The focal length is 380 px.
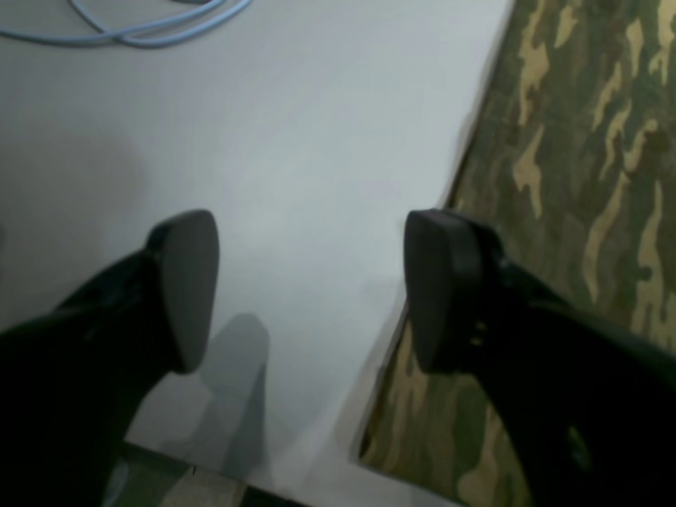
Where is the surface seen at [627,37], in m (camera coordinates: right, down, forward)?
(0.218, -0.163, 0.297)

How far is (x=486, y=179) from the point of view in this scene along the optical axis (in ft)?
0.818

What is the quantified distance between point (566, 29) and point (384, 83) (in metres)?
0.150

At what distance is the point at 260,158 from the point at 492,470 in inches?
8.67

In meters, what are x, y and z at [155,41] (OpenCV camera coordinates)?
(-0.122, -0.142, 0.250)

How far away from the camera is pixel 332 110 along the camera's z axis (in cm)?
25.3

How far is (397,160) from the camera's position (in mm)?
249

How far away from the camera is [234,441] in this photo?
19.5 cm

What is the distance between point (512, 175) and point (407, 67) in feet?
0.336

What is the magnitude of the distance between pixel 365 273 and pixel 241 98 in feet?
0.456

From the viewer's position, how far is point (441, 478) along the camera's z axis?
201mm

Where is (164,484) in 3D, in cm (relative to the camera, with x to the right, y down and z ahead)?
(-8.7, 11.6, 18.6)

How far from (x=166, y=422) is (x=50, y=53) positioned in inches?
9.60

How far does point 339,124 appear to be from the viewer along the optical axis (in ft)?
0.822

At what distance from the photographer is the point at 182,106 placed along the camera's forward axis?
0.240 metres

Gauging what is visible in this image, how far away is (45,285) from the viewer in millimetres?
196

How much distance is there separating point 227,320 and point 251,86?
153 mm

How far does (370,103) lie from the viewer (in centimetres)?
25.7
